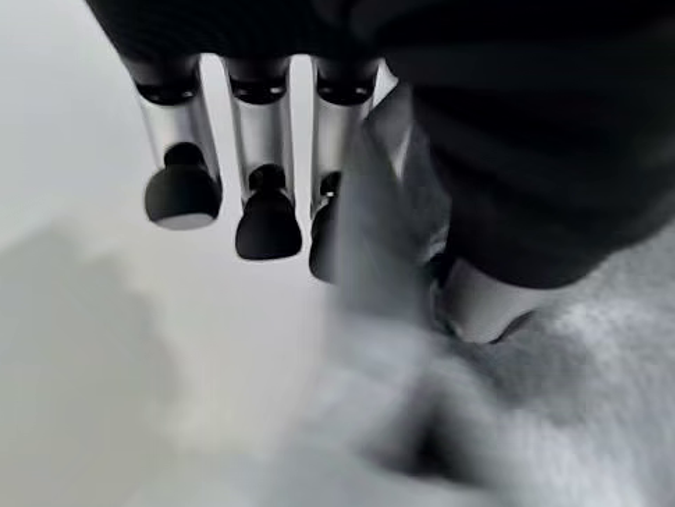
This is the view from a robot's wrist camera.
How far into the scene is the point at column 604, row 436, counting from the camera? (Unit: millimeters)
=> 110 mm.
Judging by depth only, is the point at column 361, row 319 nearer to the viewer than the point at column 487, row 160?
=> No.
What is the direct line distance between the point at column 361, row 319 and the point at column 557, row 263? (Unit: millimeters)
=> 38 mm.
